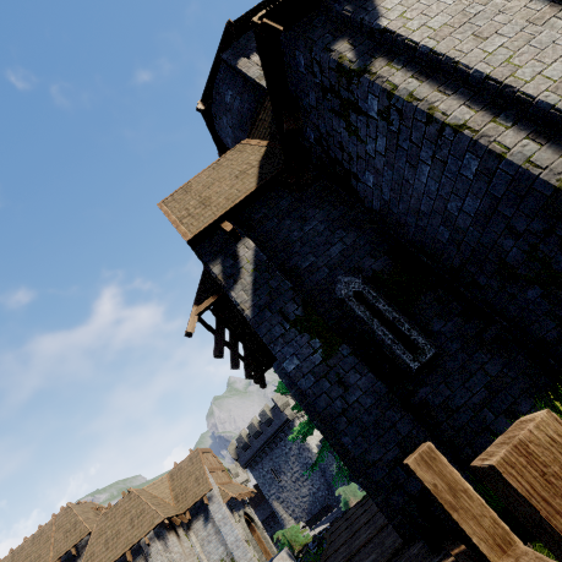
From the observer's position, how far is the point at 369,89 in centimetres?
502

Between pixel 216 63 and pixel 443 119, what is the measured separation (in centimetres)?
941

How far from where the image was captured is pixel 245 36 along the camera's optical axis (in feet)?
38.3

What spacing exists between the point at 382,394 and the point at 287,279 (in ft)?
7.89

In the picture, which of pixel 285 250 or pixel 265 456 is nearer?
pixel 285 250

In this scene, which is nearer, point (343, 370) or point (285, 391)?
point (343, 370)

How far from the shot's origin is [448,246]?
20.2 feet

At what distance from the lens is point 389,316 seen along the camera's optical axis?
6645 mm

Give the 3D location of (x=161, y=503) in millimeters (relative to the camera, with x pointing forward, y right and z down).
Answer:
(27543, -8384, 15130)

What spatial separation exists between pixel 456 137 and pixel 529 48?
4.04 ft

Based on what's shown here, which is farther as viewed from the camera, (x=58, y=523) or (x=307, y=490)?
(x=307, y=490)

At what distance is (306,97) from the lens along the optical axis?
639cm

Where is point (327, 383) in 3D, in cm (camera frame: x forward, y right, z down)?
(628, 68, 155)

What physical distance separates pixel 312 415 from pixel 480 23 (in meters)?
6.45

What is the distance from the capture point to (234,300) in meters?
7.09

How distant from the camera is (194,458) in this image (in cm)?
3054

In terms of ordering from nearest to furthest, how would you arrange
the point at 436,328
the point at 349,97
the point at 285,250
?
the point at 349,97 < the point at 436,328 < the point at 285,250

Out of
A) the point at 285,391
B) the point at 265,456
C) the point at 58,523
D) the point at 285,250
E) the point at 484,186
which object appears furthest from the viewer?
the point at 265,456

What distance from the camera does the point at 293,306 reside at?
6849 millimetres

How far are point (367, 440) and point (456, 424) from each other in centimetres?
127

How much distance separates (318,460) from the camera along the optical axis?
19.4 metres

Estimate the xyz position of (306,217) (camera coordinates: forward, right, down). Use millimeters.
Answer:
(7755, 473, -1294)

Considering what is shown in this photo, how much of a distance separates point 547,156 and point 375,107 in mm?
2075
